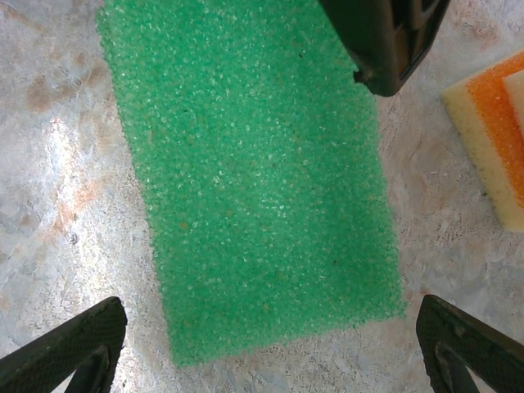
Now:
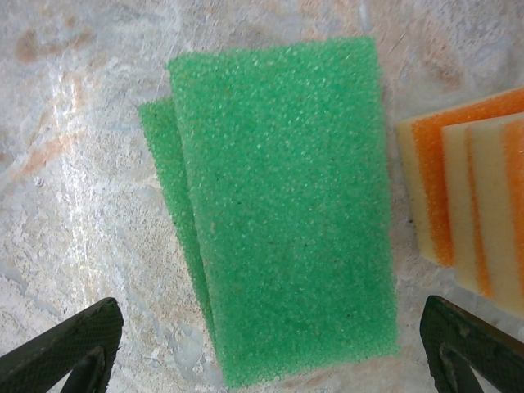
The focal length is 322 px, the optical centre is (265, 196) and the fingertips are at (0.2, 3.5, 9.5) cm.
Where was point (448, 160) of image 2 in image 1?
[519, 110]
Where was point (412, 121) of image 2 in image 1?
[464, 82]
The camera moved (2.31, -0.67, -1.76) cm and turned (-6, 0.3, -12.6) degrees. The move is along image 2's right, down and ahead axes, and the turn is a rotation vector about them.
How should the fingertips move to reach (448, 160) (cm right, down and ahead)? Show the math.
Match in image 1: (519, 110)
Lens distortion: small
Corrected for the turn = (519, 110) rotated by (6, -0.3, 12.6) degrees = (539, 133)
Disparity in x = 539 − 448 = 91 px
Pixels from centre = 539 − 265 = 274 px
Depth = (focal length × move right − pixels from centre × move ahead) ÷ disparity = (322 × 2.31 − 274 × (-1.76)) ÷ 91 = (743.82 − (-482.24)) ÷ 91 = 1226.06 ÷ 91 = 13.5 cm
Right of the camera ≈ 7.8 cm
Down from the camera ≈ -1.6 cm
Offset = (right, down, depth) − fingertips = (7.8, -1.6, 13.5) − (0.2, 3.5, 9.5) = (7.6, -5.1, 4.0) cm
Between the fingers? no
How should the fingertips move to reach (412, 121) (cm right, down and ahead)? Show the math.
Match in image 1: (464, 82)
Lens distortion: small
Corrected for the turn = (464, 82) rotated by (6, -0.3, 12.6) degrees = (493, 92)
Disparity in x = 493 − 412 = 81 px
Pixels from centre = 493 − 265 = 228 px
Depth = (focal length × move right − pixels from centre × move ahead) ÷ disparity = (322 × 2.31 − 228 × (-1.76)) ÷ 81 = (743.82 − (-401.28)) ÷ 81 = 1145.1 ÷ 81 = 14.1 cm
Right of the camera = (x − centre x) × depth ÷ focal length = (412 − 265) × 14.1 ÷ 322 = 6.4 cm
Down from the camera = (y − centre y) × depth ÷ focal length = (121 − 196) × 14.1 ÷ 322 = -3.3 cm
Offset = (right, down, depth) − fingertips = (6.4, -3.3, 14.1) − (0.2, 3.5, 9.5) = (6.2, -6.8, 4.6) cm
Between the fingers? no
